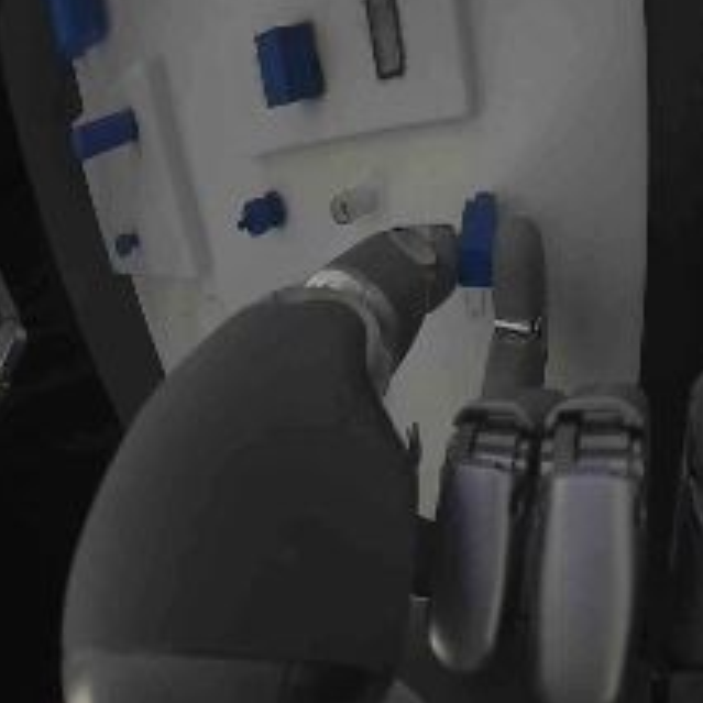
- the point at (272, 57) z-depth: 13.7 centimetres
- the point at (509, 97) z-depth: 11.6 centimetres
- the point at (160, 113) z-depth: 22.1 centimetres
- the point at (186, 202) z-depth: 24.1 centimetres
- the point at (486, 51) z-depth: 11.5 centimetres
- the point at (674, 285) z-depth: 10.6 centimetres
